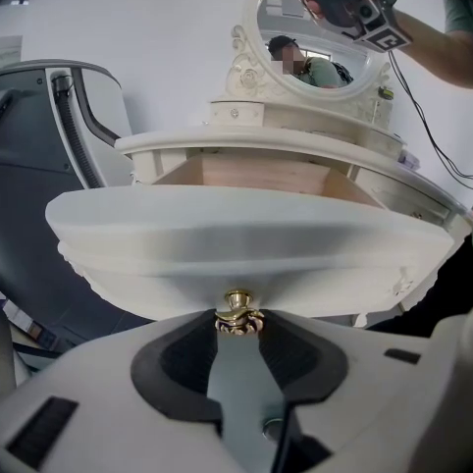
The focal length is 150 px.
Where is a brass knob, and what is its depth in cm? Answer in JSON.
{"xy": [238, 316], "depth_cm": 8.5}
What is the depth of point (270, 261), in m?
0.079
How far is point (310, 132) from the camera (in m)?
0.452
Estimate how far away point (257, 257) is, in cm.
7.8
